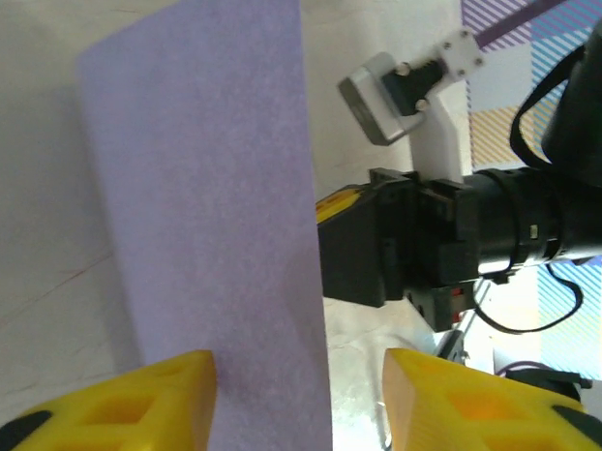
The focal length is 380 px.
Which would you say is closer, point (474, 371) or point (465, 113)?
point (474, 371)

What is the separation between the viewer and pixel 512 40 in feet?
1.896

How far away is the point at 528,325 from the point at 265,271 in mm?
747

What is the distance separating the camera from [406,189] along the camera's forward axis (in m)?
0.190

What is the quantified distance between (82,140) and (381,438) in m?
0.345

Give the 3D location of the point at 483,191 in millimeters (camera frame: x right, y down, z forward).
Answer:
(94, -18, 196)

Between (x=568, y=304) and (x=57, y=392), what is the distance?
0.743m

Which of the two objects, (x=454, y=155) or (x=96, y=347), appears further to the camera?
(x=454, y=155)

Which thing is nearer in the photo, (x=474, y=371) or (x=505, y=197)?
(x=474, y=371)

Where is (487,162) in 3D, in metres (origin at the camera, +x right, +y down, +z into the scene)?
(0.316, -0.108, 0.647)

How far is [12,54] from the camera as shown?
0.120 metres

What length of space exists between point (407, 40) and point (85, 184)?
351mm

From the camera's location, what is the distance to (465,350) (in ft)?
1.880

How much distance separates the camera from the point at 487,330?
69.3 cm

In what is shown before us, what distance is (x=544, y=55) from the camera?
561 millimetres

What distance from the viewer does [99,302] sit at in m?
0.143

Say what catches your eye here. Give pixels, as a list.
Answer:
- sheet (209, 206)

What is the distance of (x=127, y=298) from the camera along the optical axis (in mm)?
151
